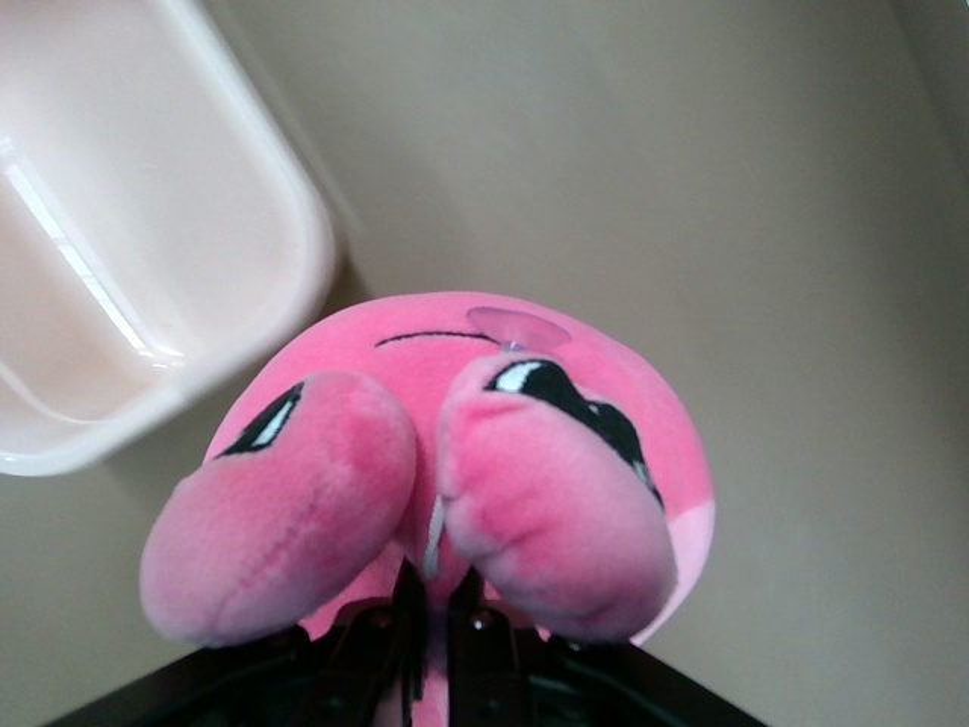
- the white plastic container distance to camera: 41 cm
